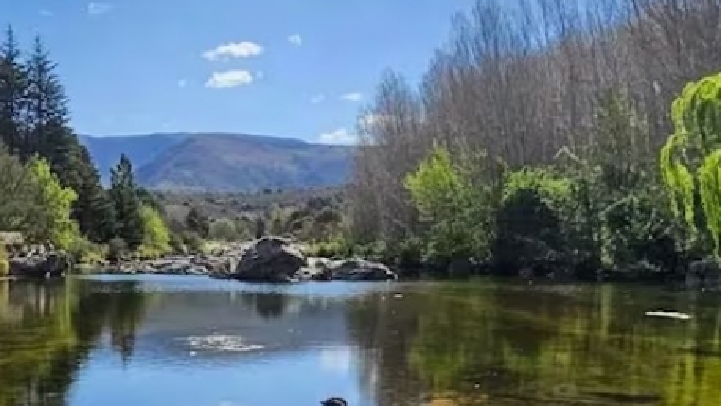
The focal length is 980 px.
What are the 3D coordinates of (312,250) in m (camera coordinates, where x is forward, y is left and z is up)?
(77.72, 3.84, -3.84)

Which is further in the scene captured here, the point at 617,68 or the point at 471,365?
the point at 617,68

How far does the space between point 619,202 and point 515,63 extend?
72.4 feet

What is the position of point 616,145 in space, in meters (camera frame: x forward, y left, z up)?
(52.82, -13.41, 2.99)

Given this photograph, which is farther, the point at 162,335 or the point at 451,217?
the point at 451,217

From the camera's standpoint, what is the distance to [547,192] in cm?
5258

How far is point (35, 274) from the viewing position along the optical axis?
5186cm

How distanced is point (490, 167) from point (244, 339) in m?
42.1

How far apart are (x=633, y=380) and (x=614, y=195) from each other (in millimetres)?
34415

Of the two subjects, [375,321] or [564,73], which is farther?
[564,73]

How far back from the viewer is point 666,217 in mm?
44213

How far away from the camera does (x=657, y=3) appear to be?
5449cm

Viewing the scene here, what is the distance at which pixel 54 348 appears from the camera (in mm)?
20138

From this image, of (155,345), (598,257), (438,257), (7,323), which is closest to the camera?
(155,345)

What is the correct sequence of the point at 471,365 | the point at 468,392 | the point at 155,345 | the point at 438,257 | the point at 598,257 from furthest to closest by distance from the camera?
1. the point at 438,257
2. the point at 598,257
3. the point at 155,345
4. the point at 471,365
5. the point at 468,392

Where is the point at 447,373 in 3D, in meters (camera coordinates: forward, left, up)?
(16.53, -1.46, -2.88)

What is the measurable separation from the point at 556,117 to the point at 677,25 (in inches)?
607

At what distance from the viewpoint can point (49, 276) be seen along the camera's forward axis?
174 ft

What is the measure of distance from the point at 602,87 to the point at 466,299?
3195 centimetres

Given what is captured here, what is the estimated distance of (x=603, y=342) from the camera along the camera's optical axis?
2090cm

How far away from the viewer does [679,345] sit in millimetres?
20071

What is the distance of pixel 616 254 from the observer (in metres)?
46.9

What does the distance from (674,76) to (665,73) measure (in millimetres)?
909
